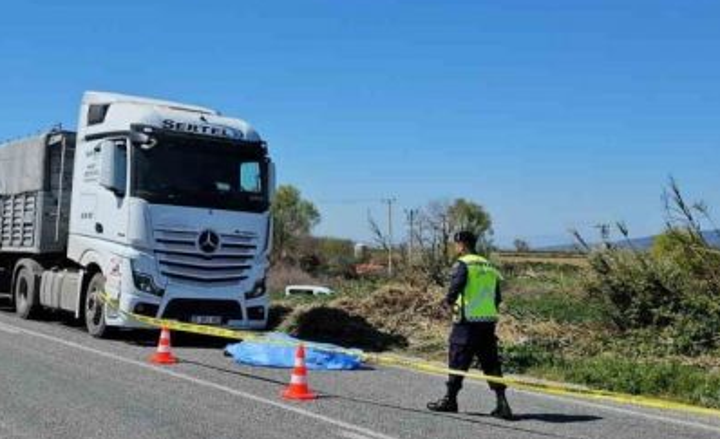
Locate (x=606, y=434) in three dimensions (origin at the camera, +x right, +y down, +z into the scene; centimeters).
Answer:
(208, 183, 805)

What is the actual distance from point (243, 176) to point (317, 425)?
697 cm

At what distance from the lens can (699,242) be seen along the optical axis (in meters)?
14.7

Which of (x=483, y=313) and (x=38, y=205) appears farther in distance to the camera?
(x=38, y=205)

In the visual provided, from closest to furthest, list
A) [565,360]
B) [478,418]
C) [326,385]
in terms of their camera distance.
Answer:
[478,418], [326,385], [565,360]

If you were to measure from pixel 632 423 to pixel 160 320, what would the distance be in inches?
270

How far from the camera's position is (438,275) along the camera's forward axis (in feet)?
61.0

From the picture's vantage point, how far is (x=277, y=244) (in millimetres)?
48393

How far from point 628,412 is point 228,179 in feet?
22.6

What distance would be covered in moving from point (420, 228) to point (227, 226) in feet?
21.9

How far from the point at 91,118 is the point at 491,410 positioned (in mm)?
8785

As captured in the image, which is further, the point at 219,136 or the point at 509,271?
the point at 509,271

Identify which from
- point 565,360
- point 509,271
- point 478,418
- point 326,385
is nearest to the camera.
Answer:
point 478,418

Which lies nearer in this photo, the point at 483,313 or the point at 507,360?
the point at 483,313

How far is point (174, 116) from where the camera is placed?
13767 mm

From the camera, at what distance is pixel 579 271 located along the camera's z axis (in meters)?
15.1

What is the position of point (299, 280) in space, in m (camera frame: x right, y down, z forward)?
(-2.34, 2.36, 35.37)

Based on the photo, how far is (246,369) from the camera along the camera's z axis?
11.3 metres

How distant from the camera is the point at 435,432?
7.63m

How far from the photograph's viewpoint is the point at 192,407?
8.24 meters

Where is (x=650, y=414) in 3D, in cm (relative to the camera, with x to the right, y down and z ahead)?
(284, 193, 944)

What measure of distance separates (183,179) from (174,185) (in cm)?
18

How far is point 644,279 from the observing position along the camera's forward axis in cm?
1443
